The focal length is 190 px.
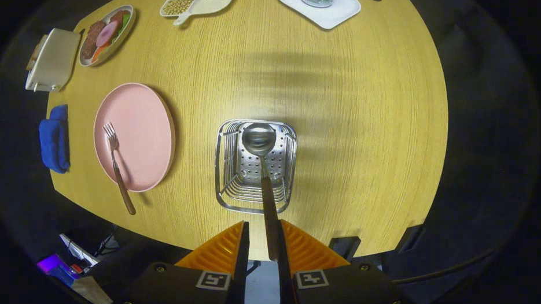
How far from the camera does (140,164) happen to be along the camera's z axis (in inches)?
11.41

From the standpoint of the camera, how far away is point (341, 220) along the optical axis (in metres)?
0.281

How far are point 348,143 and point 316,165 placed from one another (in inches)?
2.39

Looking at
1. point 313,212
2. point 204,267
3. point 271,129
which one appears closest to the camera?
point 204,267

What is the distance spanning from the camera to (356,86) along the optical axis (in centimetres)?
24.9

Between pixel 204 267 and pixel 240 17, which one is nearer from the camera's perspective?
pixel 204 267

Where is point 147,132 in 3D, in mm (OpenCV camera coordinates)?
(-214, -38, 282)

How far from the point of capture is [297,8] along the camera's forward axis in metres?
0.229

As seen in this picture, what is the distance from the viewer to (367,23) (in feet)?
0.742

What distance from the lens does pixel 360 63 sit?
9.55 inches

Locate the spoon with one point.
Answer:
(262, 165)

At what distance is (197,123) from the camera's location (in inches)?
11.07

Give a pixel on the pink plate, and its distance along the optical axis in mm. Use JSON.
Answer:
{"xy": [143, 124], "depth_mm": 280}

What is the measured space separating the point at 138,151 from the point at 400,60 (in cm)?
50.6

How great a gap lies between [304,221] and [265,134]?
172mm

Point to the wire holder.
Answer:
(228,165)

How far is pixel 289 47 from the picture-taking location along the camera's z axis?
0.250 metres

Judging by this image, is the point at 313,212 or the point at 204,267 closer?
the point at 204,267

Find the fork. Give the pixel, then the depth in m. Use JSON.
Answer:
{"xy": [116, 162], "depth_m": 0.270}

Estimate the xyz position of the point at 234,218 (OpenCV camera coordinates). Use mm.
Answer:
(-59, 128, 298)
